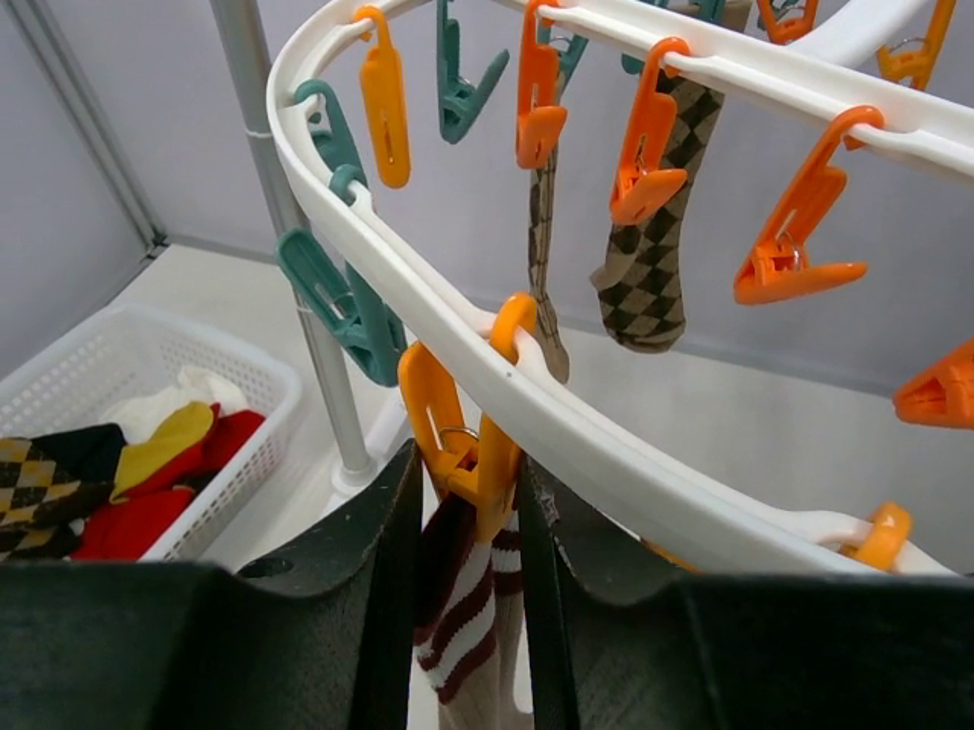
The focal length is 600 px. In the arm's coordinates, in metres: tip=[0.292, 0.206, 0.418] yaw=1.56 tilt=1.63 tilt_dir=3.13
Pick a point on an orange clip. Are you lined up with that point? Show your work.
Orange clip: at (457, 434)
Spot straight below the gripper: (472, 450)
Gap right in the picture ≈ -0.003 m
Gap up in the picture ≈ -0.004 m
Picture right, in the arm's axes = (cos(yaw), sin(yaw)) = (cos(1.56), sin(1.56)) = (0.011, 1.000)
Picture up, in the arm's axes = (-sin(yaw), cos(yaw)) = (-1.000, 0.011)
Move = gap right · picture right + gap up · picture up = -0.003 · (0.011, 1.000) + (-0.004) · (-1.000, 0.011) = (0.004, -0.003) m
New position = tip + move = (0.292, 0.206) + (0.004, -0.003) = (0.296, 0.203) m
Length of the move = √(0.004² + (-0.003)²) = 0.005 m
Lined up (within 0.02 m)? 0.005 < 0.02, so yes
